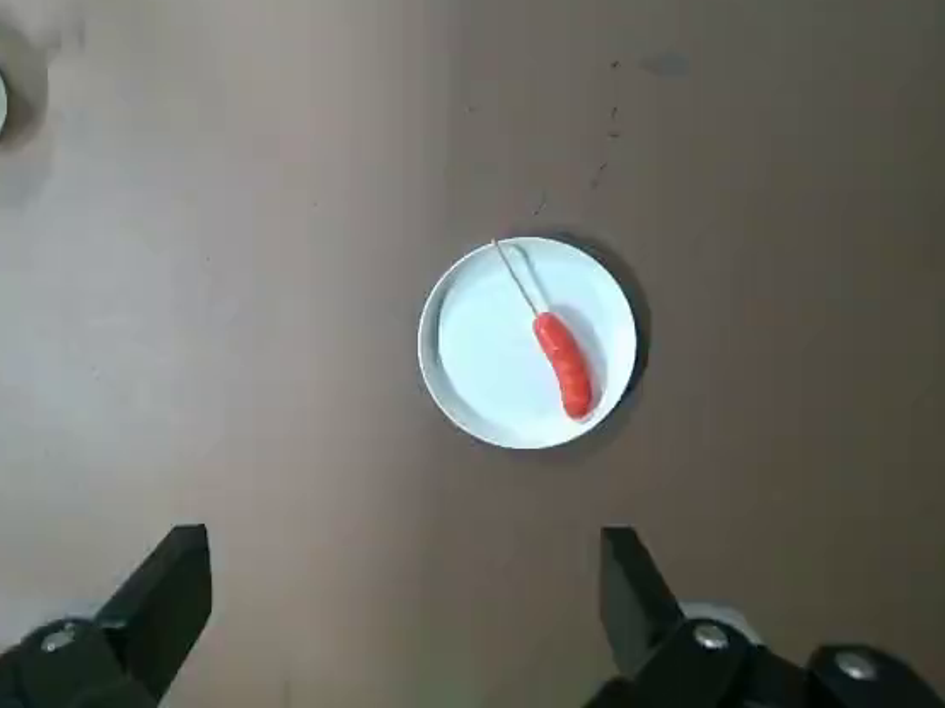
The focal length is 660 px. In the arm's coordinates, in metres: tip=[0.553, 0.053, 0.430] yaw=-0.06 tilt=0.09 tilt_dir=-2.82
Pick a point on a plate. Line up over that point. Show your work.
Plate: at (478, 386)
Where the gripper would land: (477, 292)
Offset right in the image ≈ 0.001 m
Offset up in the image ≈ -0.083 m
Image right, in the arm's axes = (cos(yaw), sin(yaw)) = (cos(-0.06), sin(-0.06)) = (0.998, -0.060)
Image up, in the arm's axes = (-sin(yaw), cos(yaw)) = (0.060, 0.998)
Move = offset right × image right + offset up × image up = 0.001 × (0.998, -0.060) + (-0.083) × (0.060, 0.998) = (-0.004, -0.083) m
New position = tip + move = (0.553, 0.053) + (-0.004, -0.083) = (0.549, -0.030) m
Length of the move = √((-0.004)² + (-0.083)²) = 0.083 m
Lined up already (within 0.02 m)? 0.083 ≥ 0.02, so no
